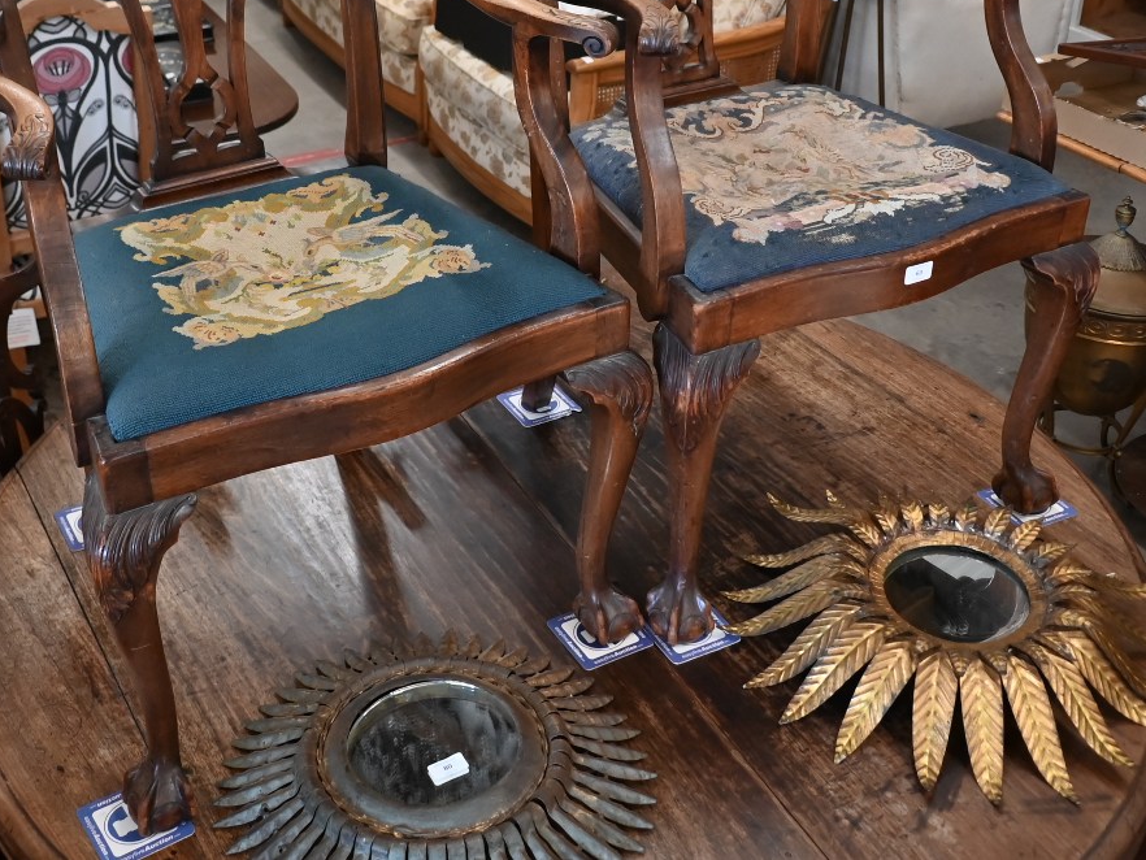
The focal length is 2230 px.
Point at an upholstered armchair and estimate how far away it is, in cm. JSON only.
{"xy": [785, 142], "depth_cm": 245.6}
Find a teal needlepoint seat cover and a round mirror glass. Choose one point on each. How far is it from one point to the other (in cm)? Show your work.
Teal needlepoint seat cover: pixel (299, 291), depth ≈ 215.7 cm
Round mirror glass: pixel (434, 739), depth ≈ 200.2 cm
Difference across the image ≈ 42.3 cm
Depth difference = 215.7 - 200.2 = 15.5 cm
Straight-line distance = sqrt(difference across the image^2 + depth difference^2) = sqrt(42.3^2 + 15.5^2) = 45.1 cm
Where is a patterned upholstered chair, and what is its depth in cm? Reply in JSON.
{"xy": [254, 237], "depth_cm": 227.4}
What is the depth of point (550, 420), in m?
2.55
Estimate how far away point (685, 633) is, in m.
2.19
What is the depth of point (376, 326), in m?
2.08
